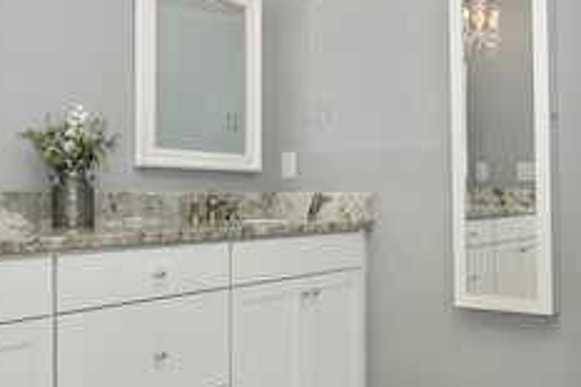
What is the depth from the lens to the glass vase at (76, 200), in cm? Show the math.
Edge pixels: (73, 169), (73, 231)
Physical size across the view ~ 20.3 cm
Size in the image = 231 - 169 = 62 px
Focal length ~ 660 px
Distance from the camera = focal length * physical size / size in the image = 660 * 20.3 / 62 = 216.1 cm
